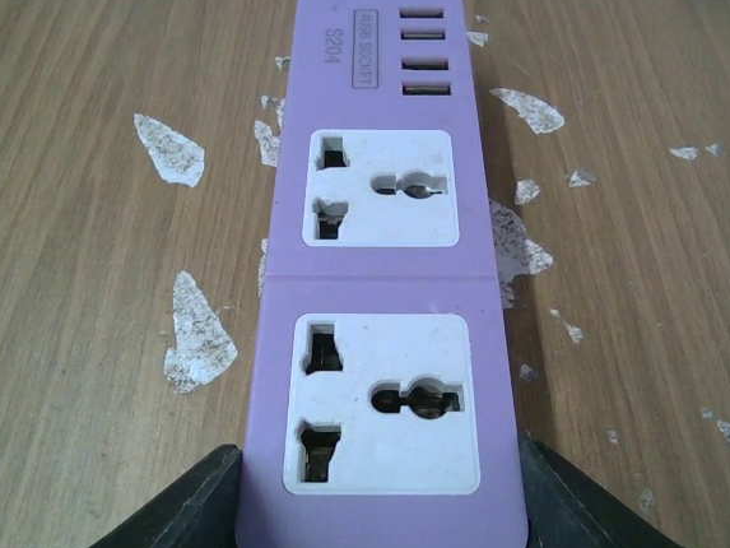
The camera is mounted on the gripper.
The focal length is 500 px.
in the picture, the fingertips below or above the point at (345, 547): above
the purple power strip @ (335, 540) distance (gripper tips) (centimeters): 1.8
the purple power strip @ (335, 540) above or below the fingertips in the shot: below
